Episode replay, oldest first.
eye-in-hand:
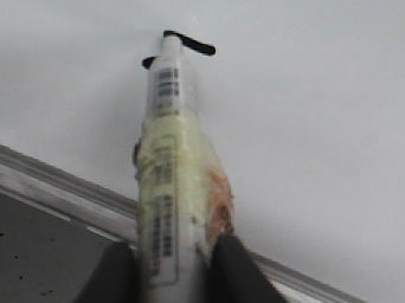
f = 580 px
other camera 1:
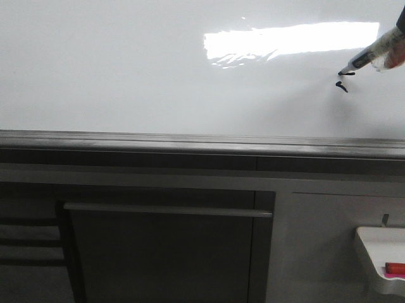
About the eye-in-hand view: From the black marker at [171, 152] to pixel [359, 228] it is 15.6 cm.
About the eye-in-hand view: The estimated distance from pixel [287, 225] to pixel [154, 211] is 15.9 cm.
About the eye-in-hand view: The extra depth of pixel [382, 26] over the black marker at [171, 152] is 7.3 cm.
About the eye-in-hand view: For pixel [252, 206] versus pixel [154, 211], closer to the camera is pixel [154, 211].
